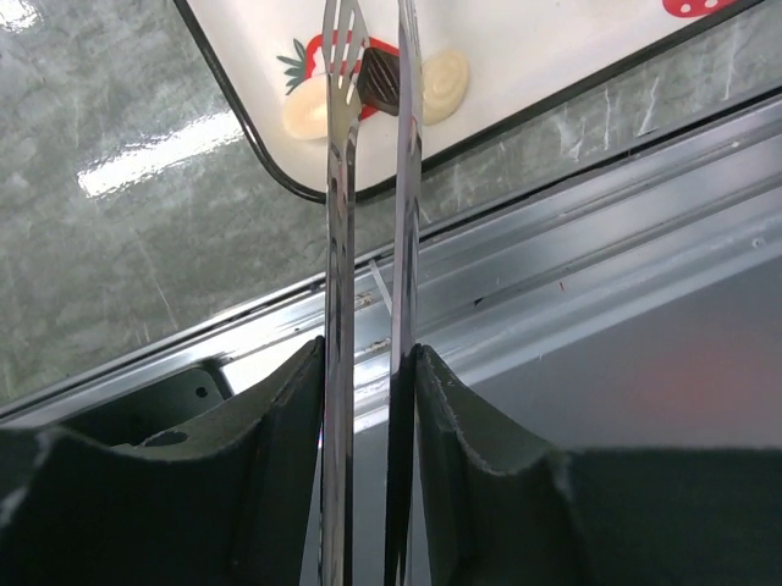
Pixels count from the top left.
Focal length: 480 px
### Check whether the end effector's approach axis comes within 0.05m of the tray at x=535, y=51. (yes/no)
no

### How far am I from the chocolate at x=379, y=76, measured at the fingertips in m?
~0.158m

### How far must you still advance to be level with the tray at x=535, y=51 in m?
~0.179m

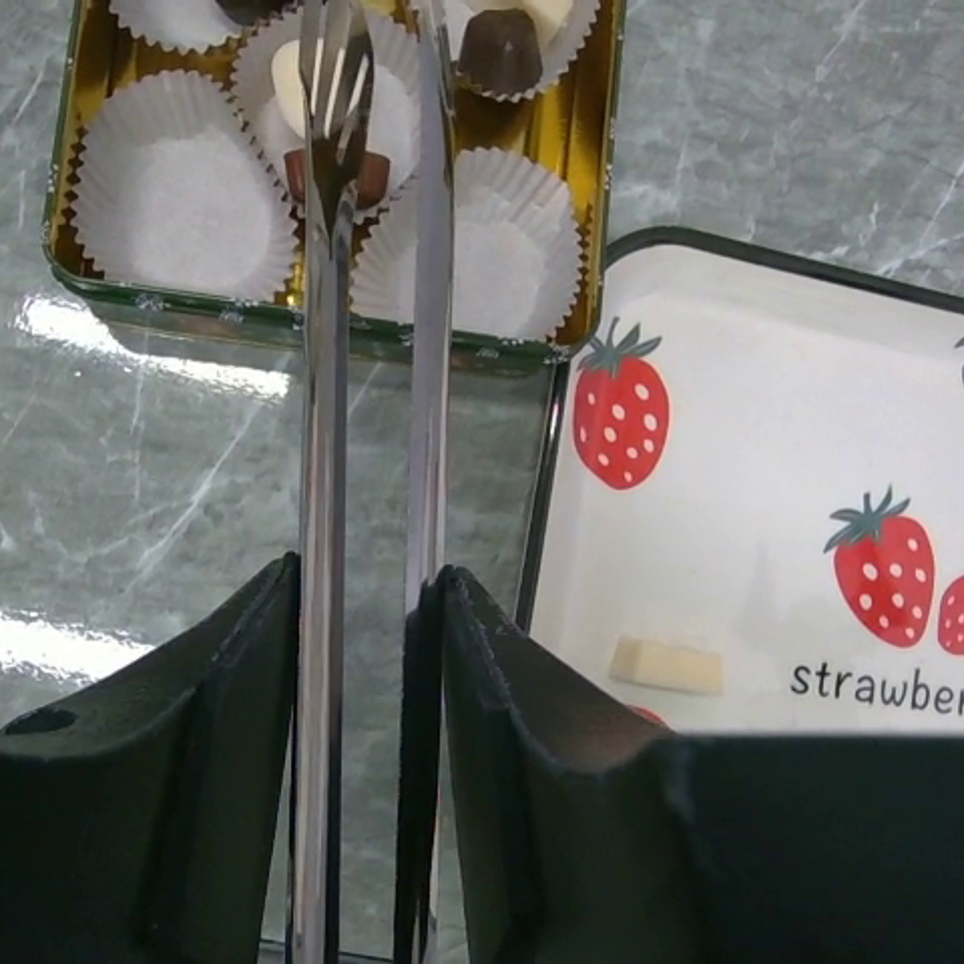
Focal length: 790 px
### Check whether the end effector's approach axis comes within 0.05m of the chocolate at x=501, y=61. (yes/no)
yes

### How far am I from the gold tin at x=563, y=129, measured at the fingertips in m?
~0.223m

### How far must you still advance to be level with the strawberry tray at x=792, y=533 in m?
~0.107m

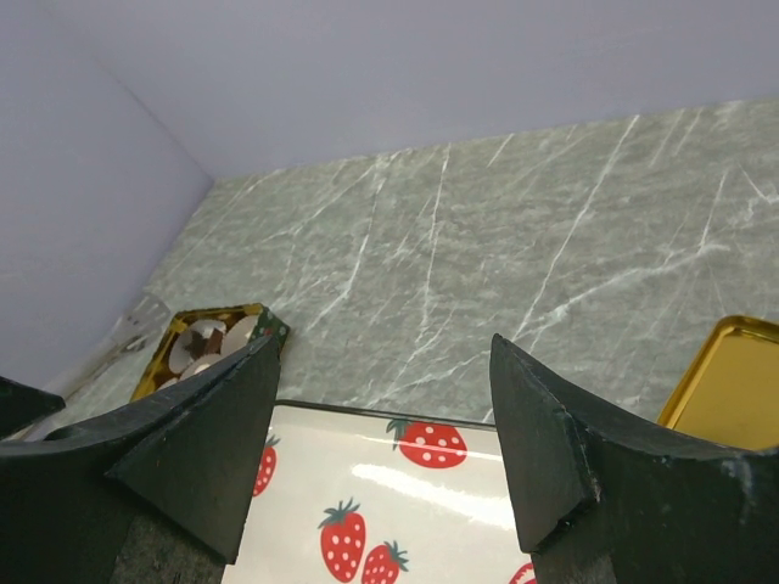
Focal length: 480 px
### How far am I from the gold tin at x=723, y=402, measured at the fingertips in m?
~0.312m

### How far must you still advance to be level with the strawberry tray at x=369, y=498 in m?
~0.048m

